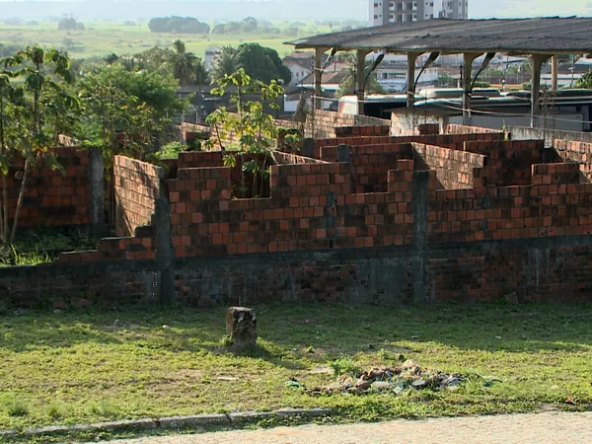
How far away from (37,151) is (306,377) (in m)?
6.79

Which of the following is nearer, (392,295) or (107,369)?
(107,369)

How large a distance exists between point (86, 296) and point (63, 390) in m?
3.60

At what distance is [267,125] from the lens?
1589cm

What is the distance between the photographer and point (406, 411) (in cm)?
921

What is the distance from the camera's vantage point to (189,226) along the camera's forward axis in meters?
13.4

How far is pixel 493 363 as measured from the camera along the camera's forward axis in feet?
35.8

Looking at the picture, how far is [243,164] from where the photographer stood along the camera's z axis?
50.8ft

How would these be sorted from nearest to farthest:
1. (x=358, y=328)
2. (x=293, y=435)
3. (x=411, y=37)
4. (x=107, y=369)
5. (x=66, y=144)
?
1. (x=293, y=435)
2. (x=107, y=369)
3. (x=358, y=328)
4. (x=66, y=144)
5. (x=411, y=37)

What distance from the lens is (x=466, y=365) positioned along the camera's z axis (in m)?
10.8

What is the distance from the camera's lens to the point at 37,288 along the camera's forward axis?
1290 centimetres

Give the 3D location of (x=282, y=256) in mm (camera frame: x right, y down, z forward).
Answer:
(-162, 415, 13770)

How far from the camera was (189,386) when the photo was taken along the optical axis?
386 inches

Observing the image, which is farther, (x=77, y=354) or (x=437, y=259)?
(x=437, y=259)

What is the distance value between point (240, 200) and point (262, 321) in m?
1.64

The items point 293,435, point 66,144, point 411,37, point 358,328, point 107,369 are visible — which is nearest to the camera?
point 293,435

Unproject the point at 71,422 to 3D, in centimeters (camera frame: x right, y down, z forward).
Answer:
(-172, 154, 868)

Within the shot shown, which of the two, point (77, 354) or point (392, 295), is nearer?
point (77, 354)

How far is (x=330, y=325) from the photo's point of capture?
41.8ft

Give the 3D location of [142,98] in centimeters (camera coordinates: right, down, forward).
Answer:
(-517, -417, 3811)

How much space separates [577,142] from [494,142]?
121 cm

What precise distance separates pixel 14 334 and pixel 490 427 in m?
5.09

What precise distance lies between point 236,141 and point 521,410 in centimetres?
1374
